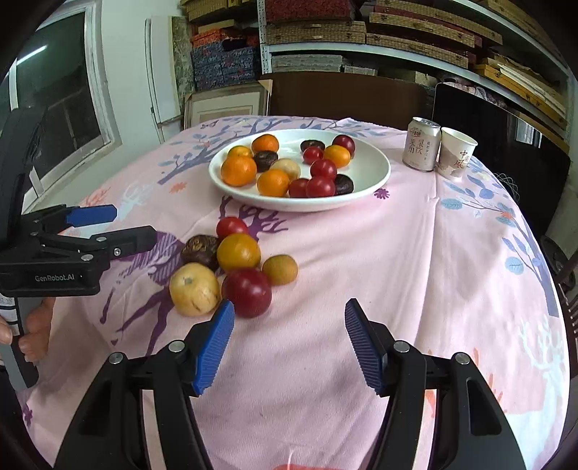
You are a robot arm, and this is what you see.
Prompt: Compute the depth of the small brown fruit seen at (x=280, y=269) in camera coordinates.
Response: It's roughly 17.3 centimeters from the lens.

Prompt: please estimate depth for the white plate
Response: The camera is 28.5 centimeters from the white plate.

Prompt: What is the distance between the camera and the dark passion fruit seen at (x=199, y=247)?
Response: It's roughly 19.2 centimeters from the lens.

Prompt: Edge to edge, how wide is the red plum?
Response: Probably around 3.4 centimeters.

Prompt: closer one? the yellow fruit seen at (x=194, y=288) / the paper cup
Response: The yellow fruit, it seems.

